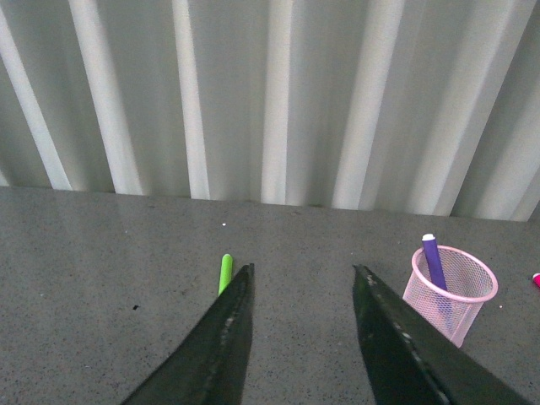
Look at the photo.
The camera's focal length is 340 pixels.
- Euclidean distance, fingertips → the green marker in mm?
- 415 mm
